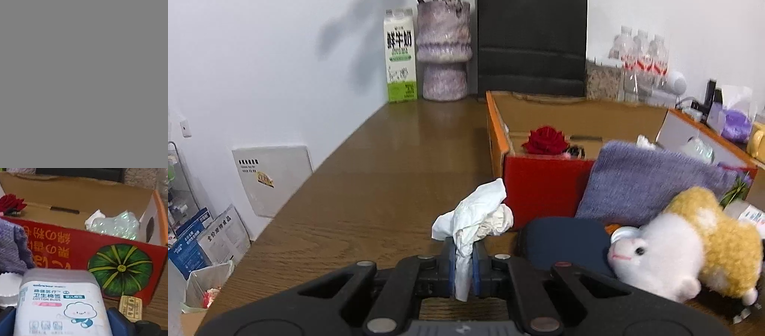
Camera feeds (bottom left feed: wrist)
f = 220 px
Measured from the camera, the closer of pixel (80, 219) and pixel (100, 330) is pixel (100, 330).
Pixel (130, 278) lies at roughly 20.2 centimeters from the camera.
From the camera's viewpoint, the farther of pixel (64, 307) and pixel (23, 170) is pixel (23, 170).
The depth of pixel (58, 238) is 19.9 centimeters.
Straight-line distance, pixel (23, 170) to pixel (100, 330): 67.9 centimeters.
From the lens, pixel (15, 177) is about 42.2 centimeters away.
The vector from pixel (130, 278) to pixel (64, 307) has a length of 10.5 centimeters.
